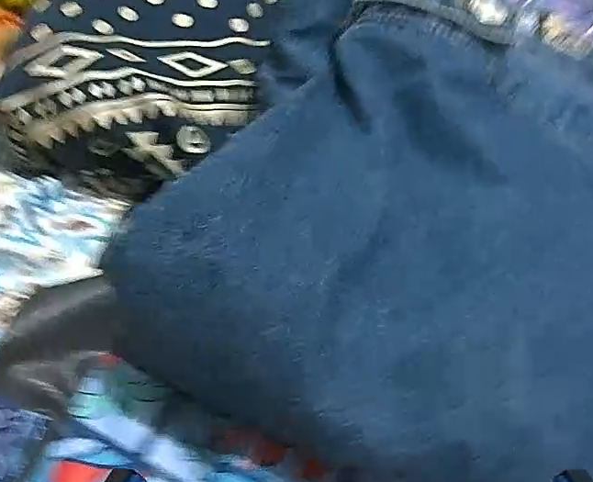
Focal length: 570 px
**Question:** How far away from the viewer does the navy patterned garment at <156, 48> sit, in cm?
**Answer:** That's 22.6 centimetres.

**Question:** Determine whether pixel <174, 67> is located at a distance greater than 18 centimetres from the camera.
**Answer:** yes

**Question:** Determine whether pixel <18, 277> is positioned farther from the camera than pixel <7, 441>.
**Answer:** yes

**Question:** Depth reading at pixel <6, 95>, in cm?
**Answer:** Estimated at 19.8 centimetres.

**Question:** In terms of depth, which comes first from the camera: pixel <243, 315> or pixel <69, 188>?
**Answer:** The closer one is pixel <243, 315>.

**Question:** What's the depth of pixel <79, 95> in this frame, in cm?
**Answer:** I'd say 20.1 centimetres.

